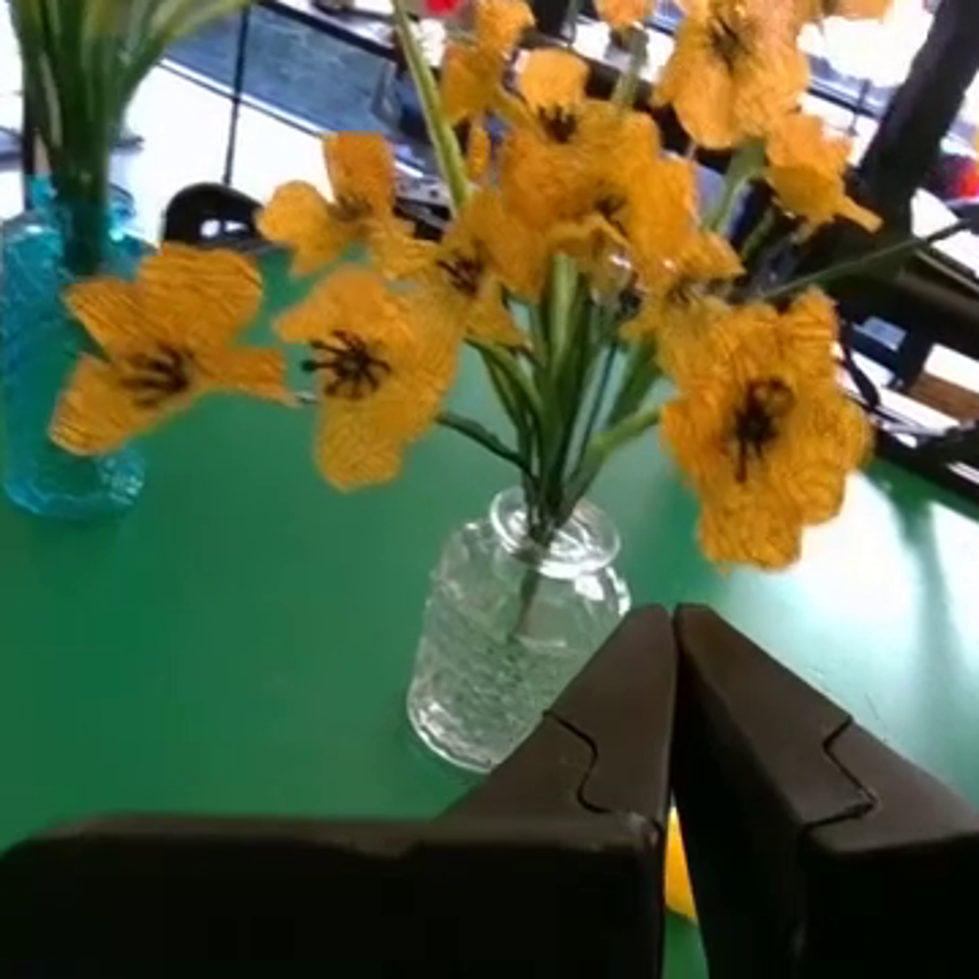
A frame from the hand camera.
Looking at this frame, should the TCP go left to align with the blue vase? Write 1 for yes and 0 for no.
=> 1
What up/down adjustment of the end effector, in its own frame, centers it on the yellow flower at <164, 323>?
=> 1.4 in up
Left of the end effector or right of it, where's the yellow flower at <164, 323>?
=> left
